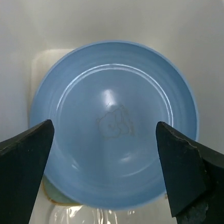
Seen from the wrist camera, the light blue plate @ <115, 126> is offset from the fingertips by 0.9 cm to the right.
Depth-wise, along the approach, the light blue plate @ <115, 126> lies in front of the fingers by 6.8 cm.
